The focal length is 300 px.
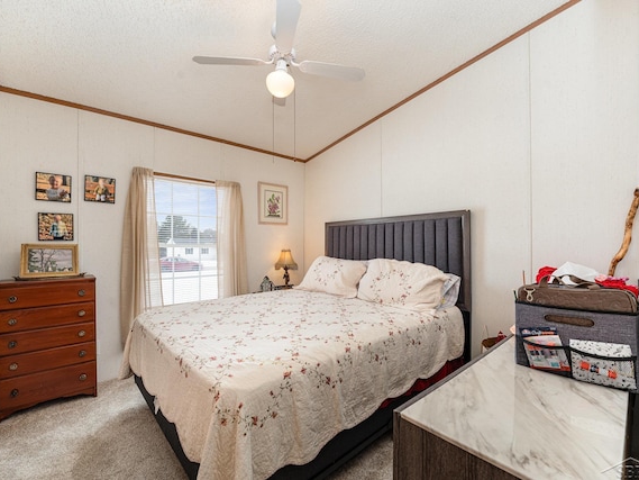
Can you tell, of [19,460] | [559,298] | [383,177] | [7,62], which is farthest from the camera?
[383,177]

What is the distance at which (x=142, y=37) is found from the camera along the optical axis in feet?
6.62

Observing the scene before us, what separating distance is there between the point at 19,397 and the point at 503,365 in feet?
10.4

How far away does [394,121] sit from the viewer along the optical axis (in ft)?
10.7

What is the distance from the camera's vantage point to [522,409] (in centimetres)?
94

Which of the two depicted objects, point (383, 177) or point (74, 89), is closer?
point (74, 89)

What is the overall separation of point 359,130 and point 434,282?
2.10 metres

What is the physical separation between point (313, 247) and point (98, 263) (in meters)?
2.57

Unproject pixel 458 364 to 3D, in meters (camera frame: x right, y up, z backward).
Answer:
(1.14, -1.02, -2.50)

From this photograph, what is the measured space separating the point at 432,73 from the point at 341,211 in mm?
1771

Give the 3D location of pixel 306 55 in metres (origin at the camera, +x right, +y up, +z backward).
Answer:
(-0.11, 1.45, -2.35)

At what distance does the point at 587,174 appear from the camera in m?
2.09

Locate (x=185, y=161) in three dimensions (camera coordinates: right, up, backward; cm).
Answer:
(-152, 89, -334)

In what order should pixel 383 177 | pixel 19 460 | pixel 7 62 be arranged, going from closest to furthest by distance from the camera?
pixel 19 460, pixel 7 62, pixel 383 177

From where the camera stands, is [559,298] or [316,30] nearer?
[559,298]

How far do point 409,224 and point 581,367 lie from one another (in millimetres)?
2003

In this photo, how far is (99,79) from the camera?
2.39 metres

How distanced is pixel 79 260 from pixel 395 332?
282 cm

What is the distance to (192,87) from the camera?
2.61 metres

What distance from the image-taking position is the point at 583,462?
72 cm

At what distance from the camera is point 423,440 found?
81 cm

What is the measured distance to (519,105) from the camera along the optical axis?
2396 mm
